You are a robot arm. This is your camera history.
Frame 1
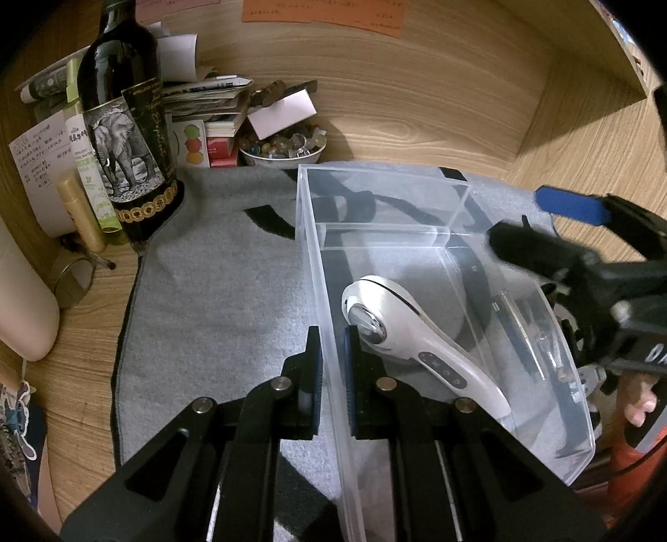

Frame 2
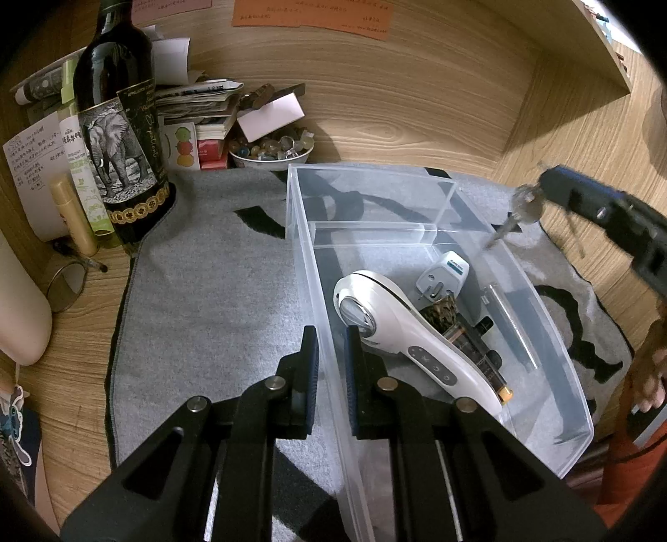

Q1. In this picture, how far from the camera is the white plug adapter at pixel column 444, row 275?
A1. approximately 192 millimeters

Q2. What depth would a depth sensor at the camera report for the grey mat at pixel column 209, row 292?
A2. approximately 185 millimeters

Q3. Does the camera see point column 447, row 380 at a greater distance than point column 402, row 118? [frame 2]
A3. no

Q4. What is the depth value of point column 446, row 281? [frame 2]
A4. approximately 191 millimeters

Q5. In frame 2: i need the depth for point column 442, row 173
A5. approximately 382 millimeters

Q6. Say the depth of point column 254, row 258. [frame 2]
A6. approximately 214 millimeters

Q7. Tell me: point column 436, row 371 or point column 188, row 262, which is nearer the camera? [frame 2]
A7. point column 436, row 371

